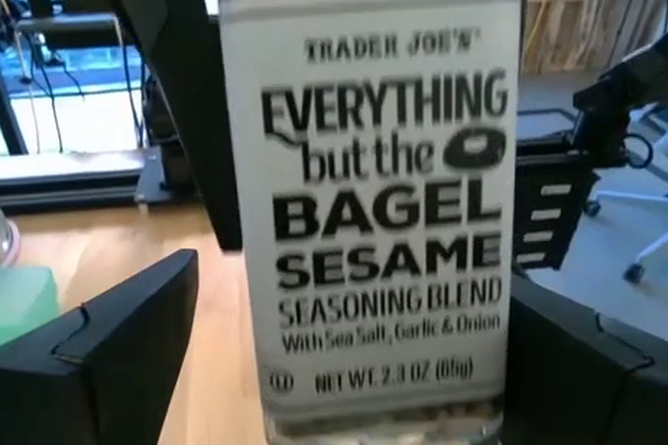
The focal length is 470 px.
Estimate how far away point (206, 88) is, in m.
0.08
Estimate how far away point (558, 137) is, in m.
0.72
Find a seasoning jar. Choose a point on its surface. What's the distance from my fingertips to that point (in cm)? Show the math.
Where the fingertips would meet: pixel (319, 271), depth ~ 11.0 cm
Seasoning jar: pixel (366, 171), depth ~ 6.7 cm
Ahead = object depth - fingertip depth = 6.7 - 11.0 = -4.3 cm
Right of the fingertips ~ 0.3 cm
Down from the fingertips ~ -2.2 cm
Straight-line distance = sqrt(ahead**2 + right**2 + down**2) = sqrt((-4.3)**2 + 0.3**2 + (-2.2)**2) = 4.8 cm
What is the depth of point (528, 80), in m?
3.29
